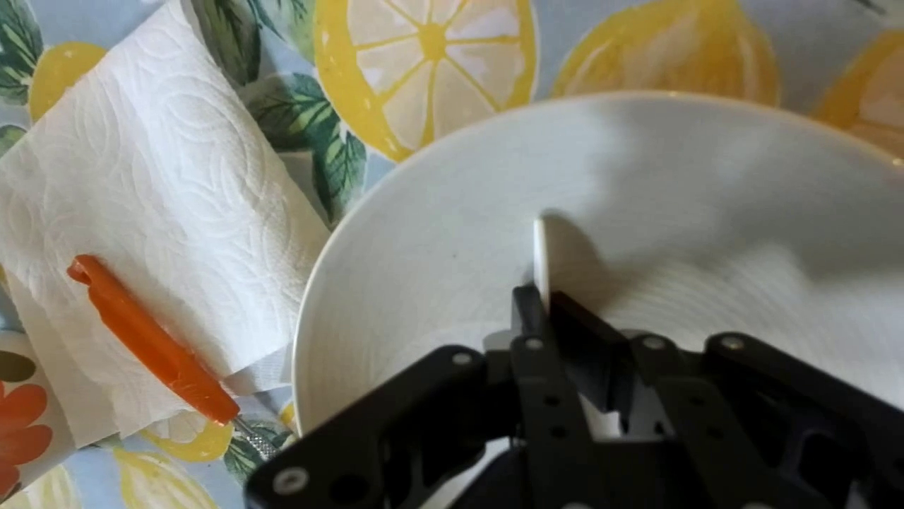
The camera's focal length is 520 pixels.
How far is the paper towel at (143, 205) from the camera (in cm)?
21.9
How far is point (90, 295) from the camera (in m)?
0.240
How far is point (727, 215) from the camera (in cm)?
14.2
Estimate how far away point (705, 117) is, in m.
0.126
